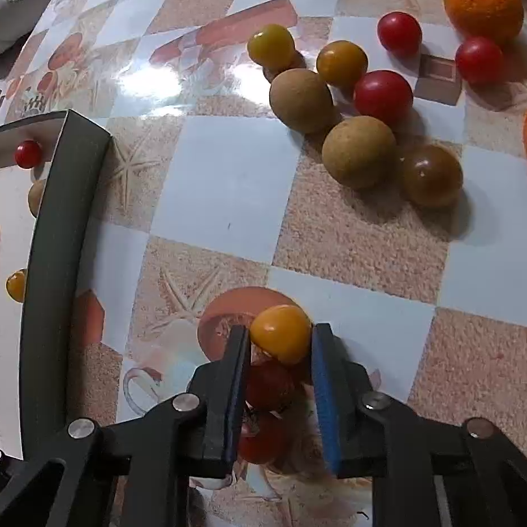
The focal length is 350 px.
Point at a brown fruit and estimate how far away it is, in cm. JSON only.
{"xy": [360, 147], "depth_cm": 11.1}
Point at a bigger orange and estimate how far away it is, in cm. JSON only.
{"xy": [483, 4], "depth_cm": 9.5}
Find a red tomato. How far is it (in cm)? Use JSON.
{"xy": [382, 94], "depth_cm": 11.4}
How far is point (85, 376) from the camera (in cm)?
16.9
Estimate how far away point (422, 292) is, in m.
0.118
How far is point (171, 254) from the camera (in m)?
0.157
